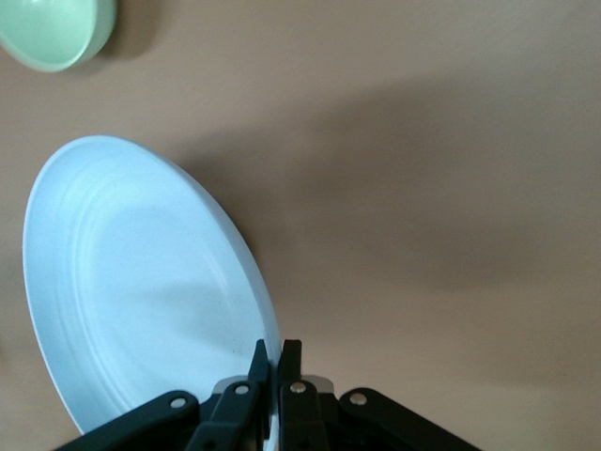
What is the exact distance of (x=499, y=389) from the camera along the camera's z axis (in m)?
0.395

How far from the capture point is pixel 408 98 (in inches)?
12.37

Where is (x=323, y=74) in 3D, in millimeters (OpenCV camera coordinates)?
(19, -137, 326)

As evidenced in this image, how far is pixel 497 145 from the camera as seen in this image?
309 millimetres

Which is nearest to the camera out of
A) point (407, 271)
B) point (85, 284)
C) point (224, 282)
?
point (224, 282)

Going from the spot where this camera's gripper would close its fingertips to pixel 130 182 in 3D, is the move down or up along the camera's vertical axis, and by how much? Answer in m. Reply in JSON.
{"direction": "up", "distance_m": 0.083}

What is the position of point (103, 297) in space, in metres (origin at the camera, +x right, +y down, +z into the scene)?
(-0.127, 0.045, 0.229)

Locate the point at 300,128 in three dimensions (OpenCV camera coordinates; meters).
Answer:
(-0.002, -0.095, 0.350)

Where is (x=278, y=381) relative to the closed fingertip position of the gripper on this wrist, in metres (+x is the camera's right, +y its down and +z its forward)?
(0.002, -0.005, -0.034)

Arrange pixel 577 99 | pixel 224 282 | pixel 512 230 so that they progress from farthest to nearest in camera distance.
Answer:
1. pixel 512 230
2. pixel 577 99
3. pixel 224 282

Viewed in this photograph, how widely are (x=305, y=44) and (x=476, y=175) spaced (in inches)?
7.52

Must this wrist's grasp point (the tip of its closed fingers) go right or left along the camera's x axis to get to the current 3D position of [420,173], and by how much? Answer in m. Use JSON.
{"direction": "right", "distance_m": 0.119}

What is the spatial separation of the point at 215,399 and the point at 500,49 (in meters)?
0.314

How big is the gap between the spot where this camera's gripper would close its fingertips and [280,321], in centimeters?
28.6

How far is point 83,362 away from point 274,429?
16.8 centimetres

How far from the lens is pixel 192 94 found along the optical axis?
0.366 meters

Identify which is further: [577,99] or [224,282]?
[577,99]

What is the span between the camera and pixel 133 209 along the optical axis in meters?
0.197

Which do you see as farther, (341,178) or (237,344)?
(341,178)

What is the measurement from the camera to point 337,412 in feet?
0.362

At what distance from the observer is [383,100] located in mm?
320

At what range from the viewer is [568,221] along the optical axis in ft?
1.032

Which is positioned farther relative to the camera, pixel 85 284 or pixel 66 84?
pixel 66 84

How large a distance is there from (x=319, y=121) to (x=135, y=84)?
198 mm

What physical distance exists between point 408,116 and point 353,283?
0.181 m

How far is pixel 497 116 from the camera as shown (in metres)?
0.301

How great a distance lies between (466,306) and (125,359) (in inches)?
12.38
